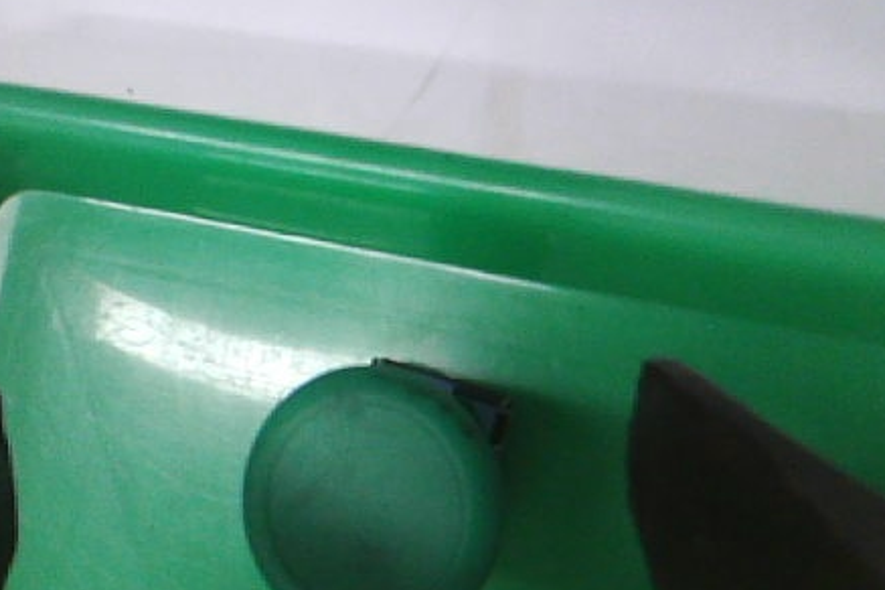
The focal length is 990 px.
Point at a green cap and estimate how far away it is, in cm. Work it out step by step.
Pixel: (377, 501)
Edges: (245, 495), (501, 507)
Size in pixels = sqrt((501 - 245)^2 + (507 - 495)^2) = 256 px
Actual size ≈ 3.8 cm
Distance = focal length * actual size / size in pixels = 990 * 3.8 / 256 = 14.7 cm
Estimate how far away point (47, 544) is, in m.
0.234
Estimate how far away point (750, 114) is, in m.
0.216
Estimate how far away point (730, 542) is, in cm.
9.1
